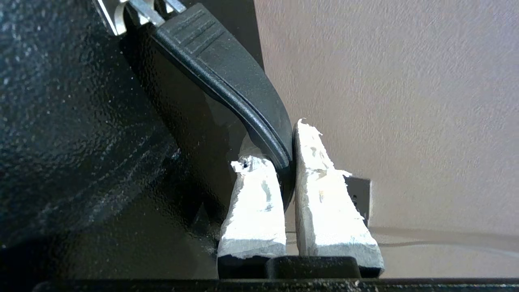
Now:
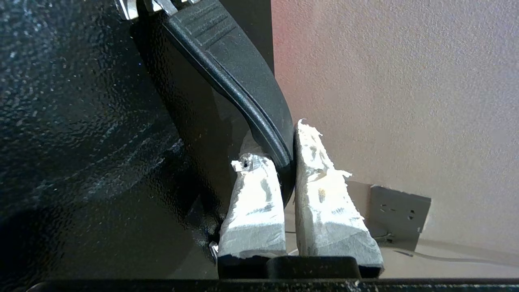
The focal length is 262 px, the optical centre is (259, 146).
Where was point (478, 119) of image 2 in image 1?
[394, 86]
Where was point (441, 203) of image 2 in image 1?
[380, 184]
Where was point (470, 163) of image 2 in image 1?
[397, 136]
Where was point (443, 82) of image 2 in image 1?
[353, 48]
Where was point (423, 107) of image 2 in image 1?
[341, 79]
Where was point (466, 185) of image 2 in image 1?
[398, 161]
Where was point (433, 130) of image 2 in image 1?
[356, 104]
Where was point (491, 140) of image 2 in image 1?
[410, 108]
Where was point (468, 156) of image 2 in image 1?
[394, 129]
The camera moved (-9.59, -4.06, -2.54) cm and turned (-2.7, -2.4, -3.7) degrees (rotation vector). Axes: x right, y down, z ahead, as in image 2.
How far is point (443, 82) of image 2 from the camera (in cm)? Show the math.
Same point in image 1: (353, 48)
Lens distortion: small
With the camera's turn undone = (353, 48) rotated by (2.7, 2.4, 3.7) degrees = (374, 39)
Parallax in x = 374 − 443 = -69 px
Pixels from centre = 374 − 259 = 115 px
Depth = (focal length × move right − pixels from centre × move ahead) / parallax = (262 × (-9.59) − 115 × (-2.54)) / (-69) = (-2512.58 − (-292.1)) / (-69) = -2220.48 / (-69) = 32.2 cm
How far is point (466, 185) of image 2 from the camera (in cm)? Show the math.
Same point in image 1: (398, 161)
Lens distortion: small
With the camera's turn undone = (398, 161) rotated by (2.7, 2.4, 3.7) degrees = (411, 158)
Parallax in x = 411 − 466 = -55 px
Pixels from centre = 411 − 259 = 152 px
Depth = (focal length × move right − pixels from centre × move ahead) / parallax = (262 × (-9.59) − 152 × (-2.54)) / (-55) = (-2512.58 − (-386.08)) / (-55) = -2126.5 / (-55) = 38.7 cm
